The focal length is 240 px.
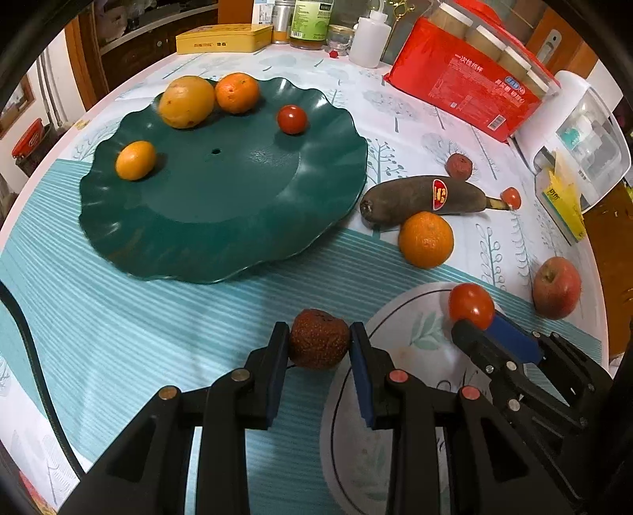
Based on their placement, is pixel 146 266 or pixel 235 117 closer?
pixel 146 266

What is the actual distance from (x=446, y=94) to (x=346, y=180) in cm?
32.6

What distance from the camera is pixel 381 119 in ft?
0.820

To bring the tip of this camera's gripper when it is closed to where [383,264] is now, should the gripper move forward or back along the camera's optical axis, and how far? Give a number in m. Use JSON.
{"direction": "forward", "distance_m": 0.035}

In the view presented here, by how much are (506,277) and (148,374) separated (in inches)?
12.02

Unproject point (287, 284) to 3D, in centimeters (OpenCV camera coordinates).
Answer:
(-1.7, 1.0, 14.7)

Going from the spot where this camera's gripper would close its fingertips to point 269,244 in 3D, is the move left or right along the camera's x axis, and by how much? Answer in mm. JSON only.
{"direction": "left", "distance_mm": 25}

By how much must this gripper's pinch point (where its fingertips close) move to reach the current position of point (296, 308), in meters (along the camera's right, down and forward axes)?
(-0.011, -0.011, 0.012)

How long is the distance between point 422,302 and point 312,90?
22.5 cm

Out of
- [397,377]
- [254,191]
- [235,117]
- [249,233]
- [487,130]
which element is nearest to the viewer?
[397,377]

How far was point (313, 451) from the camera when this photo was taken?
0.361ft

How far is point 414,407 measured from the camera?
0.061 metres

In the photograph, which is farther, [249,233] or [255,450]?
[249,233]

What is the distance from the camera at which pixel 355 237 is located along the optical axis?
170 millimetres

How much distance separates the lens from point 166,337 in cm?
12.0

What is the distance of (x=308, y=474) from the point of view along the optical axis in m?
0.103

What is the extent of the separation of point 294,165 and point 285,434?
188mm

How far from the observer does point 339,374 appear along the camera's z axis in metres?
0.131

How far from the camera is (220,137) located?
18.2cm

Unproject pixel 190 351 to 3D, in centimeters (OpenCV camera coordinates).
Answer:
(-7.1, 4.7, 12.0)

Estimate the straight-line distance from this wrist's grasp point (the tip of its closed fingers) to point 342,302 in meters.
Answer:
0.029

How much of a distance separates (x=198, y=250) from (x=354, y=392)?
0.402ft

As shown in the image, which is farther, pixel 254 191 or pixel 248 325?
pixel 254 191

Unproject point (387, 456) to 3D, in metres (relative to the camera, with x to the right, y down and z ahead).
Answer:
(0.045, 0.117, 0.114)

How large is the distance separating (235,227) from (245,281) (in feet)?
0.115

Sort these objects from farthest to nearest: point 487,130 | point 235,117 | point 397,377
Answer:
1. point 487,130
2. point 235,117
3. point 397,377

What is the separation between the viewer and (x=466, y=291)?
134 millimetres
